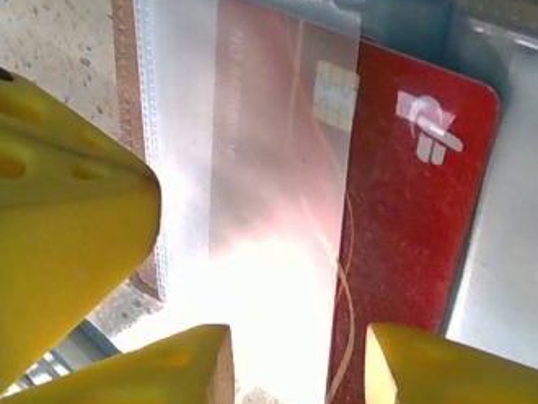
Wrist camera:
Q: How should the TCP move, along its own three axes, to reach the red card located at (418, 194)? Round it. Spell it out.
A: Right two centimetres, up two centimetres and forward two centimetres.
